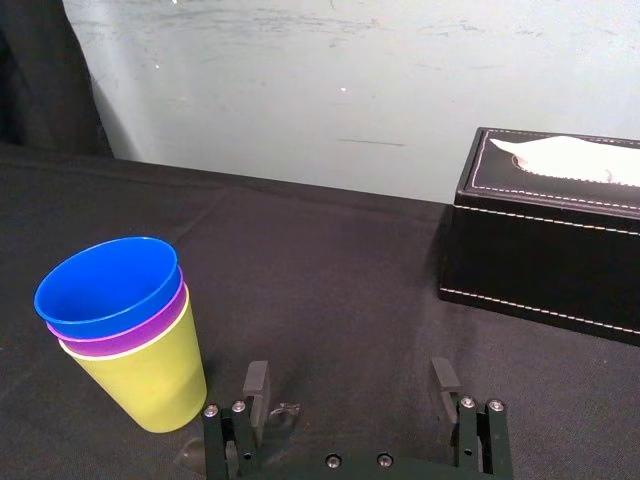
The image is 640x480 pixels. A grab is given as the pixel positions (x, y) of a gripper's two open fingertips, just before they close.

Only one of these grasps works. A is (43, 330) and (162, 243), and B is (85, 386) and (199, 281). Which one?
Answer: B

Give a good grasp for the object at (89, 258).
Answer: [[38, 361], [206, 281]]

